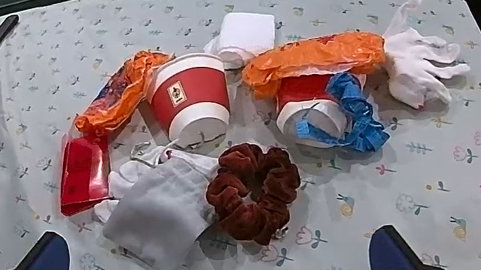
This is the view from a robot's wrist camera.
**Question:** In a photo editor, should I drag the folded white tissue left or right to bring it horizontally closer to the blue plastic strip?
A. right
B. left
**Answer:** A

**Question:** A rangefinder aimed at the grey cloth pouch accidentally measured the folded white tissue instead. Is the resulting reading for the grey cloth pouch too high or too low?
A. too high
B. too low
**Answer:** A

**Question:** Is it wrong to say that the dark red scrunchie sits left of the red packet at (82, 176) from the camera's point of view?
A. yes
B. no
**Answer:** A

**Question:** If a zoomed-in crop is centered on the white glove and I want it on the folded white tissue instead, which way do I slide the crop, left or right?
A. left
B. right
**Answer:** A

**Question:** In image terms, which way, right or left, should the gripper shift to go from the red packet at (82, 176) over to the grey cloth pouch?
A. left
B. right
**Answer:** B

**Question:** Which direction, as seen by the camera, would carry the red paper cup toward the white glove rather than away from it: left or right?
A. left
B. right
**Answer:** B

